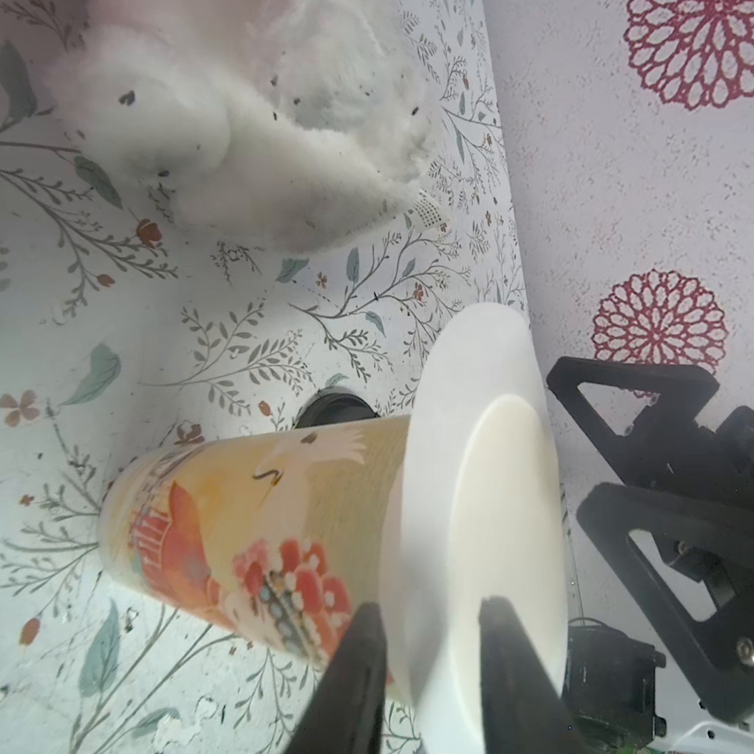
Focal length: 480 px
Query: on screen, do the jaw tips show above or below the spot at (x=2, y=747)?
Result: In the shot, the jaw tips are above the spot at (x=2, y=747).
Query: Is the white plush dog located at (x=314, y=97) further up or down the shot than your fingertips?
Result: In the shot, the white plush dog located at (x=314, y=97) appears further up.
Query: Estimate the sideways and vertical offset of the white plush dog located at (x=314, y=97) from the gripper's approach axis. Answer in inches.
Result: It's 1.8 in to the left and 3.4 in up in the gripper's frame.
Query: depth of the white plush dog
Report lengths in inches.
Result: The white plush dog sits about 6.4 in away.
